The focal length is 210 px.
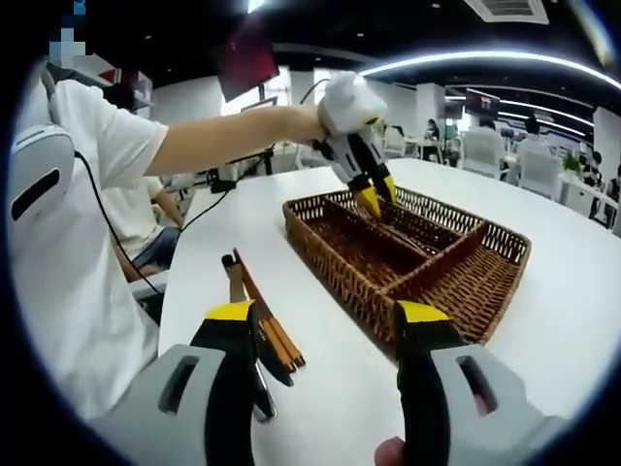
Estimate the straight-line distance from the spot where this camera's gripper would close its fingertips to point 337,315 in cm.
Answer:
8.4

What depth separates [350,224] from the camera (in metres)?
0.32

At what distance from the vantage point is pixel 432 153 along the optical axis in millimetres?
3558

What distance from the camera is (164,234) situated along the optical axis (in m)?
0.76

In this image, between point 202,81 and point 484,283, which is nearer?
point 484,283

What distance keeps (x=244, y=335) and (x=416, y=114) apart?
6074mm

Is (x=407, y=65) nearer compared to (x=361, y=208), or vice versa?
(x=361, y=208)

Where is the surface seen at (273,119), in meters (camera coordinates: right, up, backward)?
(-0.070, 0.141, -0.269)

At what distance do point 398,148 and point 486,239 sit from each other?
10.856ft

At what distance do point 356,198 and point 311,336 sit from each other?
186 mm

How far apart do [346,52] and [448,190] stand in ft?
13.55

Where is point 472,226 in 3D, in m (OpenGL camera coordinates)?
(0.255, -0.015, -0.282)

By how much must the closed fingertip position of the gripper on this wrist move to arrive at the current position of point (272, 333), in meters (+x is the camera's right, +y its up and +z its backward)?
(-0.059, -0.055, -0.043)

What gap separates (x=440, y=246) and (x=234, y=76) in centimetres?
111.4

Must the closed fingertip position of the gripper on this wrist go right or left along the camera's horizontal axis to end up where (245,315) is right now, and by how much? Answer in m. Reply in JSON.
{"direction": "left", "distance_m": 0.047}

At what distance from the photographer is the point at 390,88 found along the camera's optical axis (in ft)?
14.06

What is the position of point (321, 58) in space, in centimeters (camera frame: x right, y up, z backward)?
(-0.2, 335.8, -341.5)

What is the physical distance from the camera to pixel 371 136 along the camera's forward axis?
0.960ft

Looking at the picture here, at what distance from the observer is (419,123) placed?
15.509 feet

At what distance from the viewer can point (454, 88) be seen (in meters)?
3.79

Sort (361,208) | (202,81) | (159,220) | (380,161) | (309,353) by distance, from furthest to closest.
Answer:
1. (202,81)
2. (159,220)
3. (361,208)
4. (380,161)
5. (309,353)

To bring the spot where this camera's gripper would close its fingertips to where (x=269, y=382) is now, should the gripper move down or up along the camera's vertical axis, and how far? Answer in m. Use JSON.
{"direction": "down", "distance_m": 0.080}

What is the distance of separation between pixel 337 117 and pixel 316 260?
18.1 cm

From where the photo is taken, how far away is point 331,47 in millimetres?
2937

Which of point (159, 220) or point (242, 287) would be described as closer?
point (242, 287)

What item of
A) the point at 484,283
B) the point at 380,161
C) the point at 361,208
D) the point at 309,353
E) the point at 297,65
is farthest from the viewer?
the point at 297,65

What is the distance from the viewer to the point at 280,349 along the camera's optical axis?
154 mm
